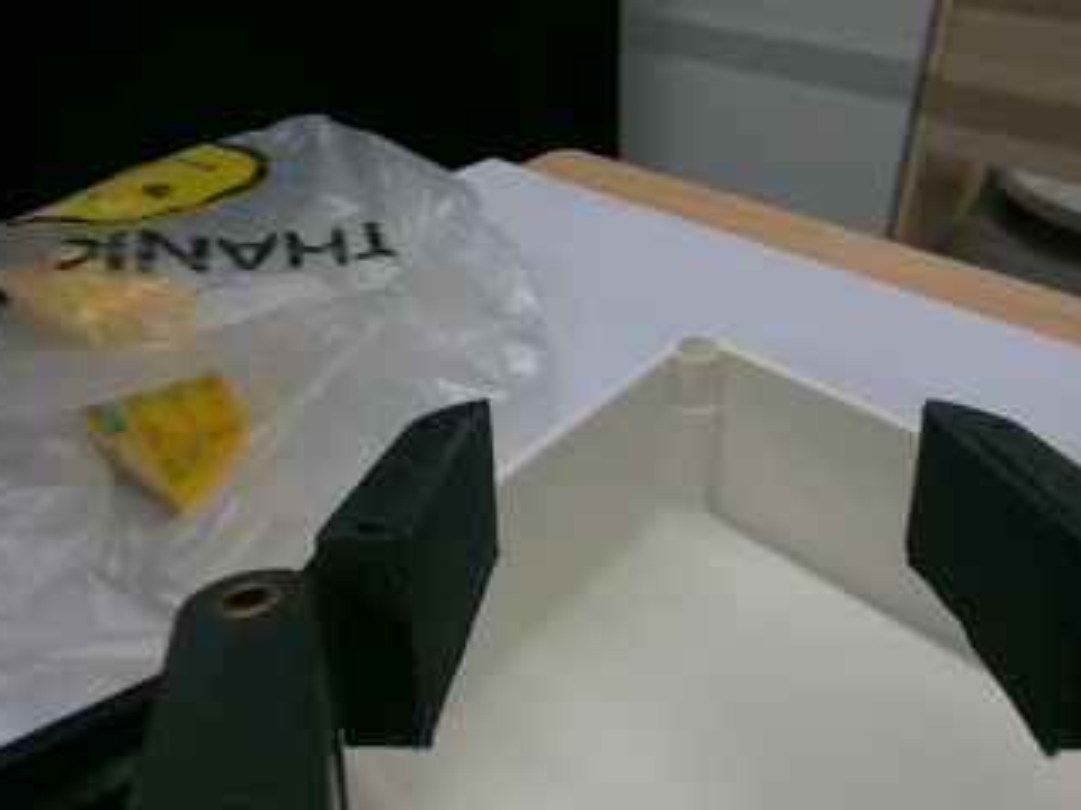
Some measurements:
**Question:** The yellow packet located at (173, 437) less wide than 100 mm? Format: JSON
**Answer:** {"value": true}

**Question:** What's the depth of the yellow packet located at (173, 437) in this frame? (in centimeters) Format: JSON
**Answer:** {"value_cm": 30.5}

